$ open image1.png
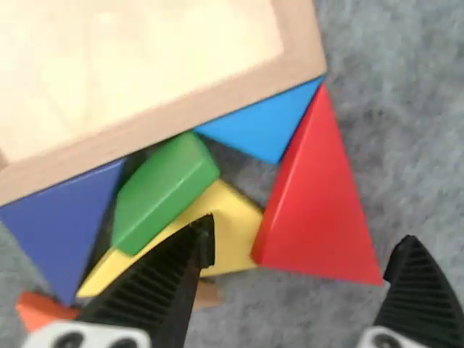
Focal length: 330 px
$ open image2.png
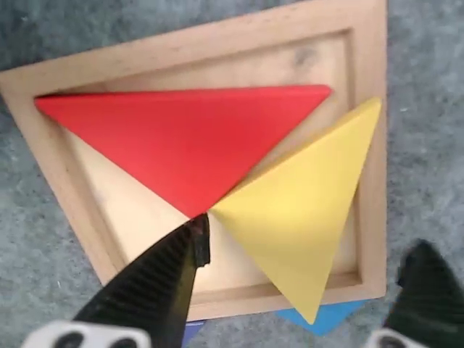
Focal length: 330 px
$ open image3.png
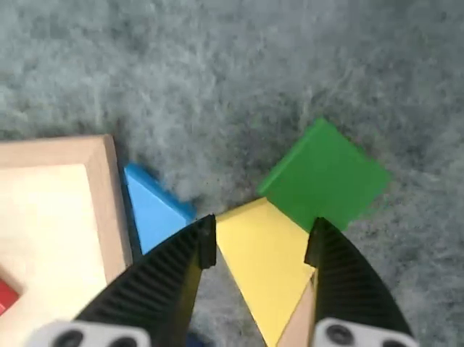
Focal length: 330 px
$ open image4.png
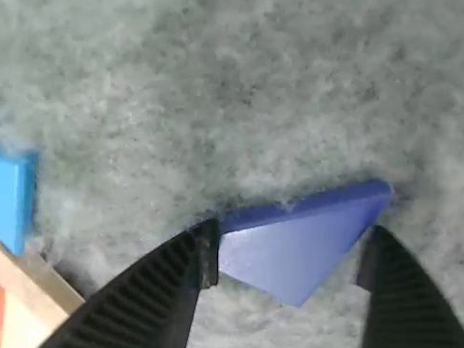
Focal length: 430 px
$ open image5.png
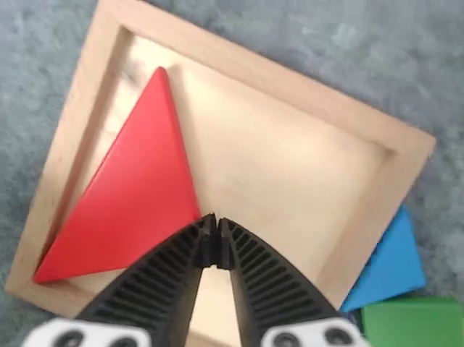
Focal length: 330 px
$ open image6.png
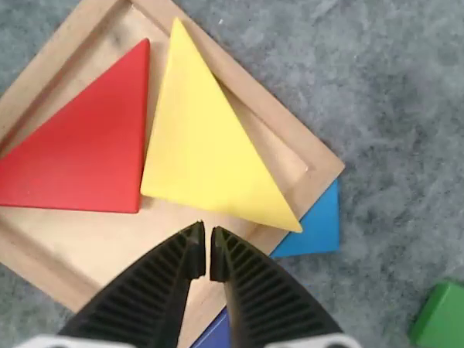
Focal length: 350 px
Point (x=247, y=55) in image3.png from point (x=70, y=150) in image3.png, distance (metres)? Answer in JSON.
{"estimate_m": 0.077}
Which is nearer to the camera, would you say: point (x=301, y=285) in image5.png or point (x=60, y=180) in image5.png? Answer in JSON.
{"estimate": "point (x=301, y=285) in image5.png"}
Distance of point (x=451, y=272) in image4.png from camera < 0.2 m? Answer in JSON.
{"estimate": true}
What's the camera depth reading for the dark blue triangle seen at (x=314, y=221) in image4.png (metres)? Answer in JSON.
{"estimate_m": 0.114}
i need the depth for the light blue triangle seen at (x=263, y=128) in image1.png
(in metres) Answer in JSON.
{"estimate_m": 0.118}
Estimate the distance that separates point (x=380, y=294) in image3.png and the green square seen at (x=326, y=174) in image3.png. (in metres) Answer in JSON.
{"estimate_m": 0.050}
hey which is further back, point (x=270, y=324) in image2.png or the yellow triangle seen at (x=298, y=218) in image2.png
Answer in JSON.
{"estimate": "point (x=270, y=324) in image2.png"}
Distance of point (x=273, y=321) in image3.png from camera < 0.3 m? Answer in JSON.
{"estimate": true}
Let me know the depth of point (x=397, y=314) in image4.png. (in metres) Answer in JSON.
{"estimate_m": 0.090}
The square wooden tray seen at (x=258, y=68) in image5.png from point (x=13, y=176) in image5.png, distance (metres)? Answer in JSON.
{"estimate_m": 0.107}
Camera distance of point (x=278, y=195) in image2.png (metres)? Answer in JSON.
{"estimate_m": 0.123}
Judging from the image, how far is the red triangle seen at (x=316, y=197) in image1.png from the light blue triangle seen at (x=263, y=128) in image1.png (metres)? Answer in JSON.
{"estimate_m": 0.032}
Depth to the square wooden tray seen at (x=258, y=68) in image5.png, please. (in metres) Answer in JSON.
{"estimate_m": 0.113}
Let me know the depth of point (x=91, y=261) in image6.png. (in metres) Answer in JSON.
{"estimate_m": 0.149}
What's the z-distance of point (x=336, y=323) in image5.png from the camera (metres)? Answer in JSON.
{"estimate_m": 0.075}
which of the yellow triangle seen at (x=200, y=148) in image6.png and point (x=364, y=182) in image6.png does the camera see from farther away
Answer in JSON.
{"estimate": "point (x=364, y=182) in image6.png"}
